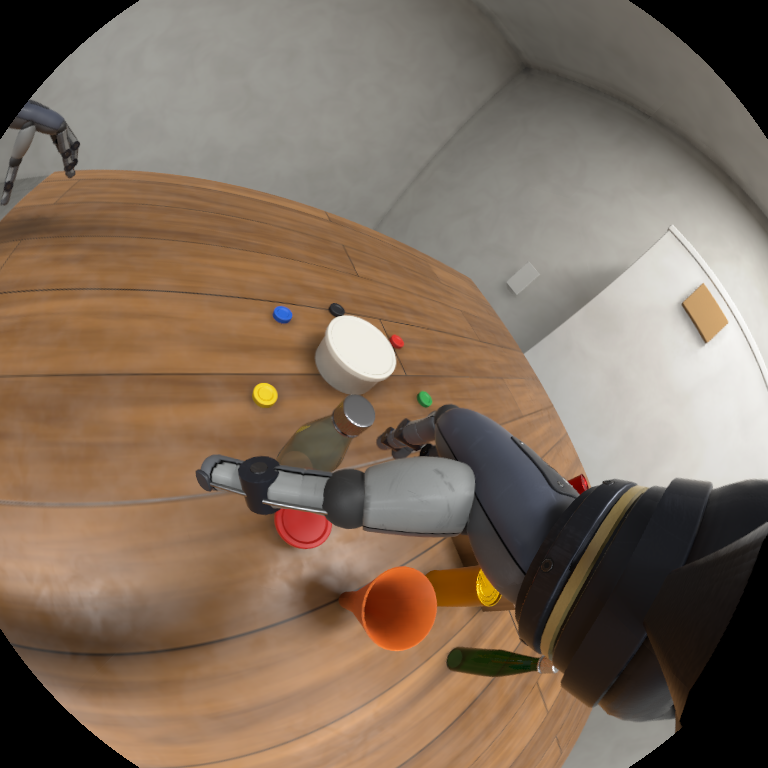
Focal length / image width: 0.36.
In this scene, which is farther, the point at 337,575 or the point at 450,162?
the point at 450,162

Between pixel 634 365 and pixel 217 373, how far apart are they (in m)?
1.70

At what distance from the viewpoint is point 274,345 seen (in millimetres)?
360

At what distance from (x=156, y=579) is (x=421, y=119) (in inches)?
150.51

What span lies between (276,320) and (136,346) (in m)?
0.21

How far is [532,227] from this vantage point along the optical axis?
6.251ft

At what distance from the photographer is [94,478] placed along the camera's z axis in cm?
13.9

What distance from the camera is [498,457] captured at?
0.291 ft

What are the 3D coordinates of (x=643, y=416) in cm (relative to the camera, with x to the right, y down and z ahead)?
(137.1, 17.2, 98.1)

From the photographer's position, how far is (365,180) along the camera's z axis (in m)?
2.71

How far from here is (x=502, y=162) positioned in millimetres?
1991

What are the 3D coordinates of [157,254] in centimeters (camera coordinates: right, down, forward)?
(-36.3, -20.8, 29.8)

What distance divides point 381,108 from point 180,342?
3.33 metres

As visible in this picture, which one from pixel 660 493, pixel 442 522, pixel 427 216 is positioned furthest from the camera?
pixel 427 216

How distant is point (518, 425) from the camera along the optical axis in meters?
0.69

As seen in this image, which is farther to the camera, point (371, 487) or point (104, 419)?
point (104, 419)

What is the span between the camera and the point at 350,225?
2.583 ft

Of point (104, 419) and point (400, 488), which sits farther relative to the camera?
point (104, 419)

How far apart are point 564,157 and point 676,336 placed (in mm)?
1975

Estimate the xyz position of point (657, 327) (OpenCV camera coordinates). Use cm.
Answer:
(143.5, -29.6, 90.4)

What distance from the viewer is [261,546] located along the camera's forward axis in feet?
0.70

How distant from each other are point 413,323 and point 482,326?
45.2 centimetres

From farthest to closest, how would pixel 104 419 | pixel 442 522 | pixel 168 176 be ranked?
1. pixel 168 176
2. pixel 104 419
3. pixel 442 522
